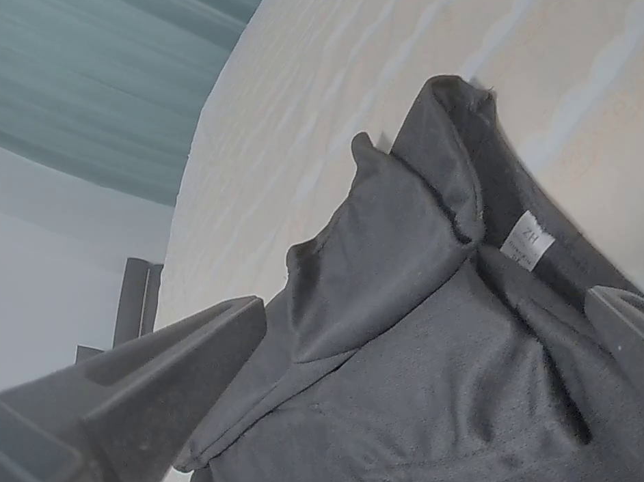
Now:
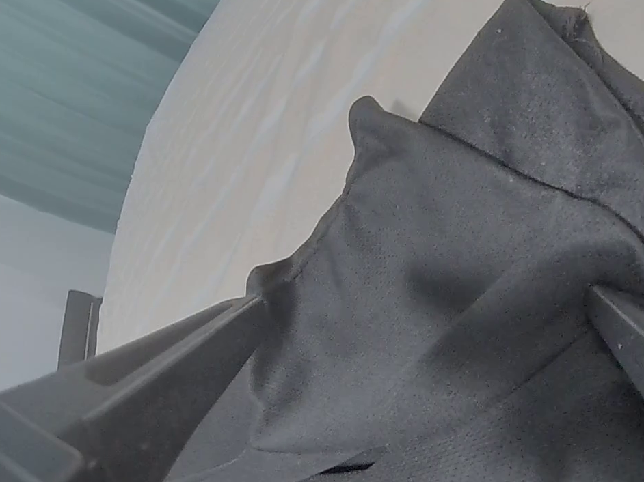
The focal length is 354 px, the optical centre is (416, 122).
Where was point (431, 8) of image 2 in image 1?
[411, 64]
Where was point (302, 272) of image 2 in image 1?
[323, 247]
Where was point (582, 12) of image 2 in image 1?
[487, 92]
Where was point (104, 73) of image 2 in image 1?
[158, 62]
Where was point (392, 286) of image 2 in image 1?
[366, 257]
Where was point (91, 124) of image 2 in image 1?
[148, 108]
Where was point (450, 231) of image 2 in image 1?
[397, 228]
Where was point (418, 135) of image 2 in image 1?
[388, 163]
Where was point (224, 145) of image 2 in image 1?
[271, 143]
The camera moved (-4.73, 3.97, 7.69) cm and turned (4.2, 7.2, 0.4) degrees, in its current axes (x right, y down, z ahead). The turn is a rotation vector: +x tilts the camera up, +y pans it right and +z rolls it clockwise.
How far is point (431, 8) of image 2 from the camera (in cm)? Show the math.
In image 1: (411, 64)
Lens distortion: small
Corrected for the turn = (411, 64) rotated by (-4.2, -7.2, -0.4) degrees = (366, 90)
Shift in y = 90 - 8 = 82 px
Pixels from centre = 90 - 122 = -32 px
Depth = (focal length * move down - pixels from centre * move ahead) / shift = (354 * 3.97 - (-32) * 7.69) / 82 = (1405.38 - (-246.08)) / 82 = 1651.46 / 82 = 20.1 cm
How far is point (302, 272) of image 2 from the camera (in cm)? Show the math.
In image 1: (323, 247)
Lens distortion: too large to triangulate
Depth: about 16.0 cm
